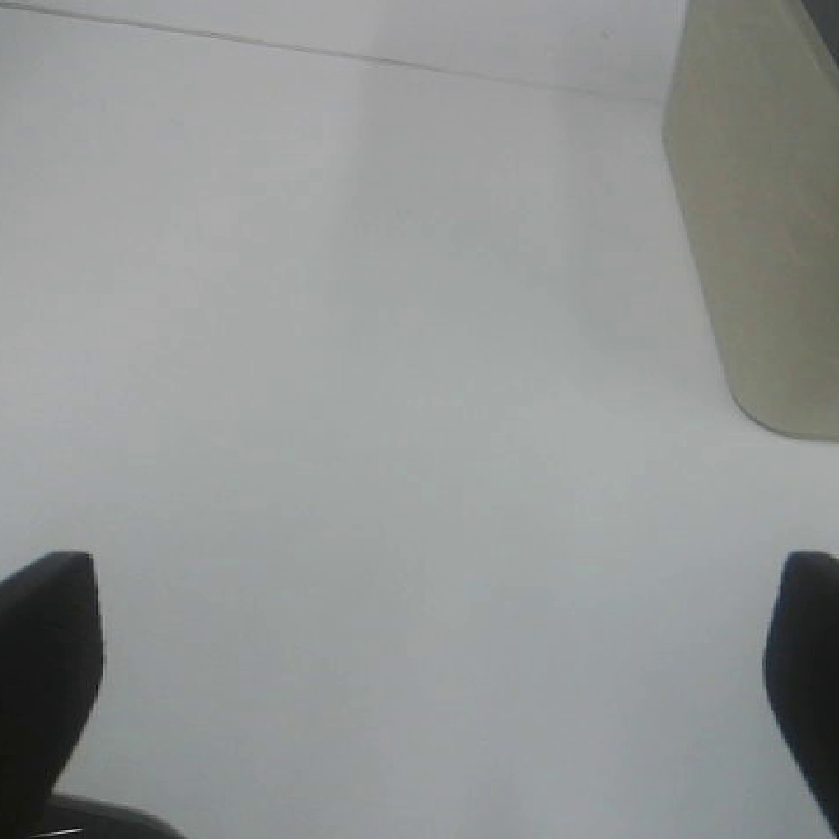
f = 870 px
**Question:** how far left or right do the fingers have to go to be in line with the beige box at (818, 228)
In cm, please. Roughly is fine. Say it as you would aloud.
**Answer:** Seventeen centimetres to the right.

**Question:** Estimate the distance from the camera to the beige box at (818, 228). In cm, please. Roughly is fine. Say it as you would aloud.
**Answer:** Thirty-nine centimetres.

